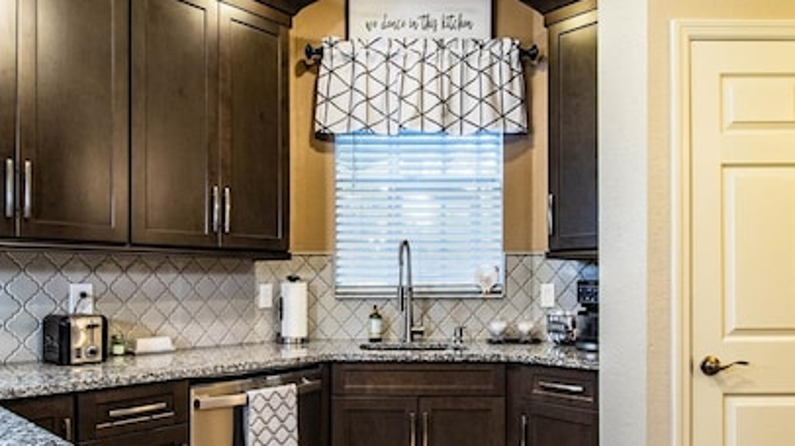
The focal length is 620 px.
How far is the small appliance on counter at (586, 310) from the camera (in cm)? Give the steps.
Edges: (591, 278), (591, 350)
Real size ≈ 33.4 cm
Apparent size = 350 - 278 = 72 px
Distance = focal length * real size / apparent size = 620 * 33.4 / 72 = 287.6 cm
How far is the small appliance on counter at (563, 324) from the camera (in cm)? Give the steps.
Edges: (559, 307), (559, 344)
Real size ≈ 18.9 cm
Apparent size = 344 - 307 = 37 px
Distance = focal length * real size / apparent size = 620 * 18.9 / 37 = 316.7 cm
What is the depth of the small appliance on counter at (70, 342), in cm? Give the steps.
Edges: (41, 339), (108, 339)
Real size ≈ 26.7 cm
Apparent size = 108 - 41 = 67 px
Distance = focal length * real size / apparent size = 620 * 26.7 / 67 = 247.1 cm
